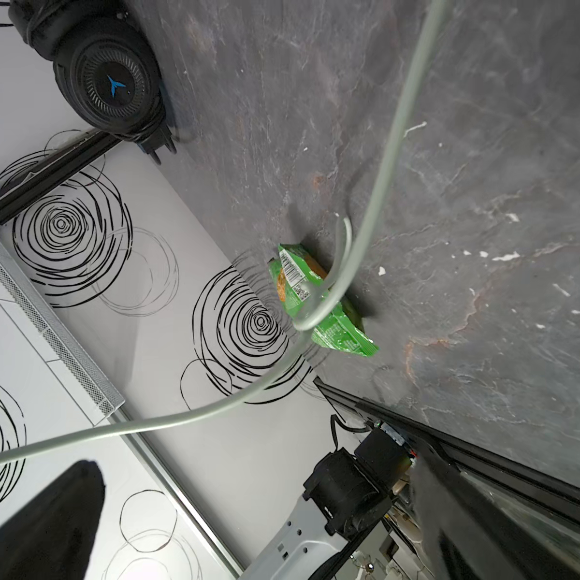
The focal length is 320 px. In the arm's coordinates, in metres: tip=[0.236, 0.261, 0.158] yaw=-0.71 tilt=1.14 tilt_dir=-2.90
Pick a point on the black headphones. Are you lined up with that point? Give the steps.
Black headphones: pixel (81, 33)
Going straight down, the gripper lands at: (562, 182)
Error right in the image ≈ -0.352 m
Error up in the image ≈ -0.130 m, after correcting for the viewing angle (in raw pixels, the point is above the landing spot)
Image right, in the arm's axes = (cos(yaw), sin(yaw)) = (cos(-0.71), sin(-0.71)) = (0.758, -0.652)
Image up, in the arm's axes = (-sin(yaw), cos(yaw)) = (0.652, 0.758)
Move = error right × image right + error up × image up = -0.352 × (0.758, -0.652) + (-0.130) × (0.652, 0.758) = (-0.352, 0.131) m
Goal = tip + move = (0.236, 0.261) + (-0.352, 0.131) = (-0.116, 0.392) m
Distance to move = √((-0.352)² + 0.131²) = 0.376 m
Lined up (within 0.02 m)? 0.376 ≥ 0.02, so no
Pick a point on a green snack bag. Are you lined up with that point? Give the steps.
Green snack bag: pixel (294, 270)
Going straight down, the gripper lands at: (562, 182)
Error right in the image ≈ -0.071 m
Error up in the image ≈ -0.188 m
Image right, in the arm's axes = (cos(yaw), sin(yaw)) = (cos(-0.71), sin(-0.71)) = (0.758, -0.652)
Image up, in the arm's axes = (-sin(yaw), cos(yaw)) = (0.652, 0.758)
Move = error right × image right + error up × image up = -0.071 × (0.758, -0.652) + (-0.188) × (0.652, 0.758) = (-0.176, -0.096) m
Goal = tip + move = (0.236, 0.261) + (-0.176, -0.096) = (0.060, 0.165) m
Distance to move = √((-0.176)² + (-0.096)²) = 0.200 m
Lined up (within 0.02 m)? 0.200 ≥ 0.02, so no
